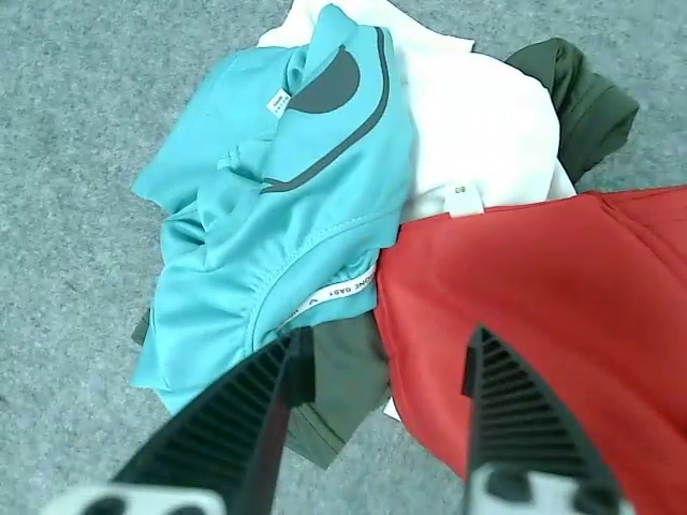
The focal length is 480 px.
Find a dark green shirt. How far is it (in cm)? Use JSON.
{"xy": [580, 91], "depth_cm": 27.0}
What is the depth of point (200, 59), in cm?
31.0
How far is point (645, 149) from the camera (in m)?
0.289
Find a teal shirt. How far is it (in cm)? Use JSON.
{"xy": [279, 193], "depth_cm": 21.2}
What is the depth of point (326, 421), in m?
0.280
